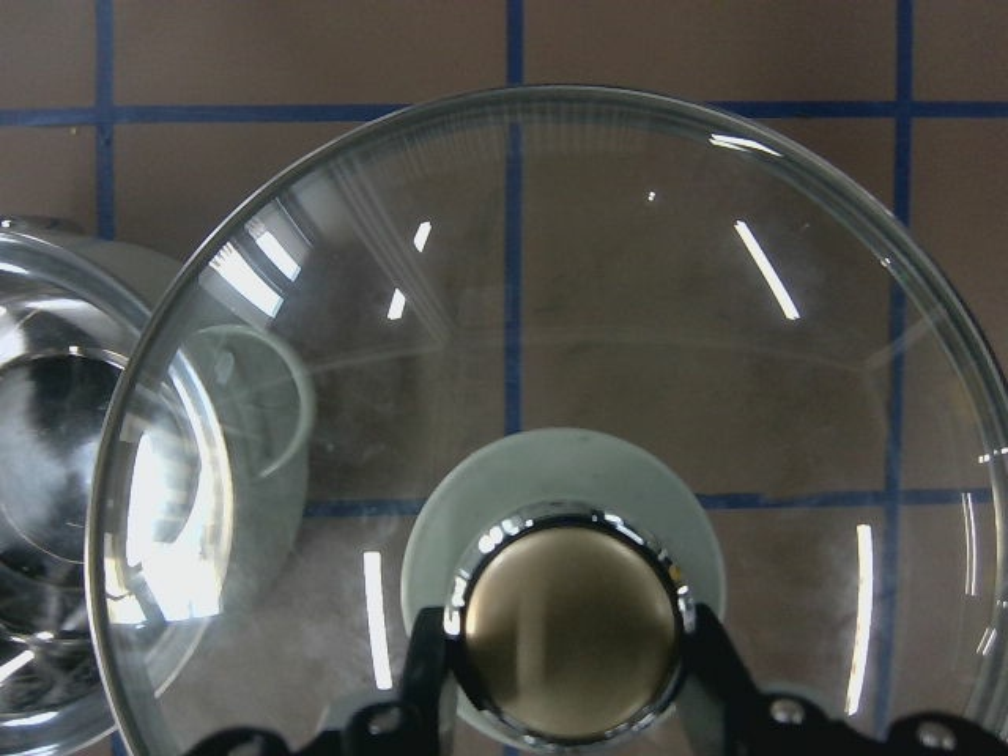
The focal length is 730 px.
Measured across, the beige knob comes to 4 cm.
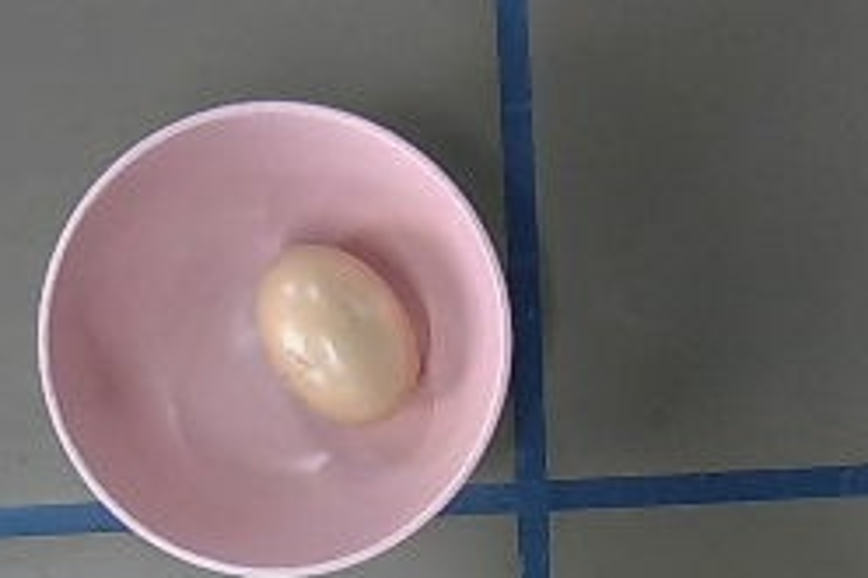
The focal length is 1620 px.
Measured across, the egg comes to 6 cm.
